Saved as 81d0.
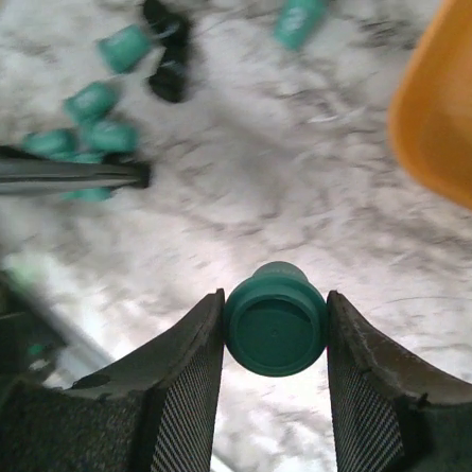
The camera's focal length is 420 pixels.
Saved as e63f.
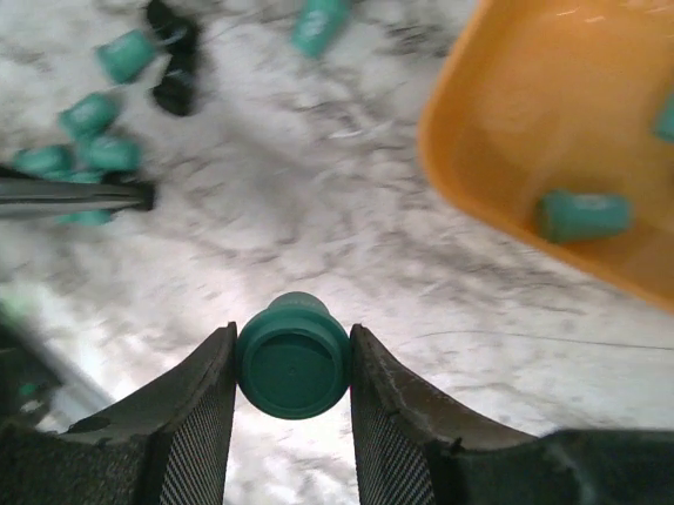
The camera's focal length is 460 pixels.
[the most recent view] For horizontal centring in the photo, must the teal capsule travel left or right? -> right
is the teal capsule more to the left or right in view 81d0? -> left
